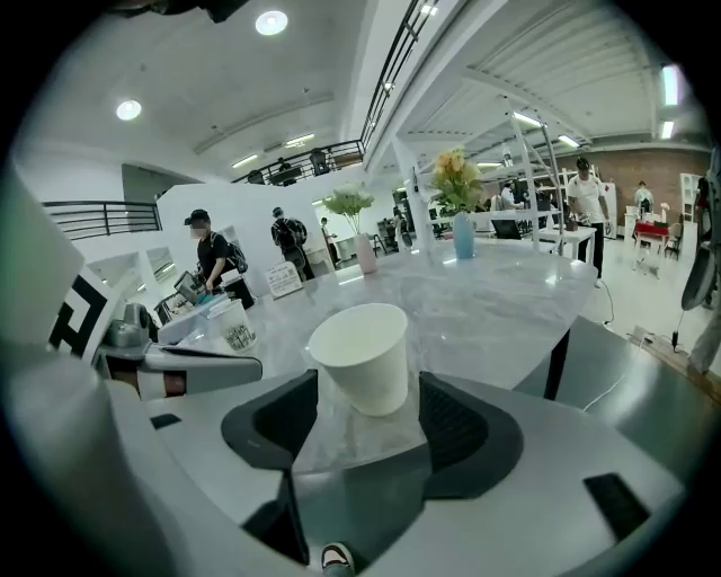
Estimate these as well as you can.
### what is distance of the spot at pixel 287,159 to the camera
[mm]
4050 mm from the camera.

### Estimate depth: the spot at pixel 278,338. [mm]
The camera is 298 mm from the spot at pixel 278,338.

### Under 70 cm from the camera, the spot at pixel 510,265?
yep

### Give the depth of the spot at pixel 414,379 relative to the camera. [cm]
Close to 14.9 cm.

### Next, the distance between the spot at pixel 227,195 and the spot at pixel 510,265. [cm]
It's about 446.2 cm.

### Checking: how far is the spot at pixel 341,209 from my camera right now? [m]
Depth: 0.522 m.

